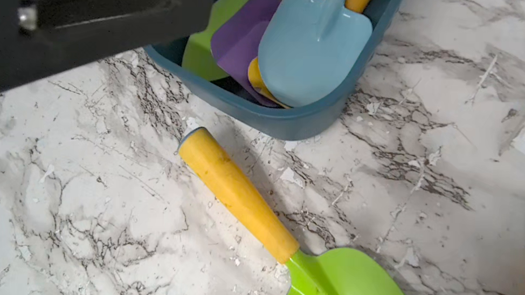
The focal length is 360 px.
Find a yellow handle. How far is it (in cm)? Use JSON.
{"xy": [201, 152], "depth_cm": 23.9}
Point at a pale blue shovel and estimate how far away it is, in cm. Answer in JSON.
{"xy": [317, 36], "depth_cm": 24.9}
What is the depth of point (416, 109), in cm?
26.9
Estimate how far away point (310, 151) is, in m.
0.27
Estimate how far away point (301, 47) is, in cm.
24.7
